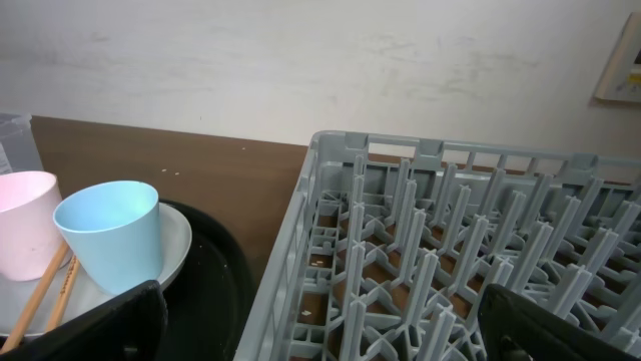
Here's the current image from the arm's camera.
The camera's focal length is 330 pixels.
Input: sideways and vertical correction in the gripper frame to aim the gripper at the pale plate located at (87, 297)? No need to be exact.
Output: Left: 8 inches / down: 6 inches
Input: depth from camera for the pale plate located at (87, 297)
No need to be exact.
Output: 12 inches
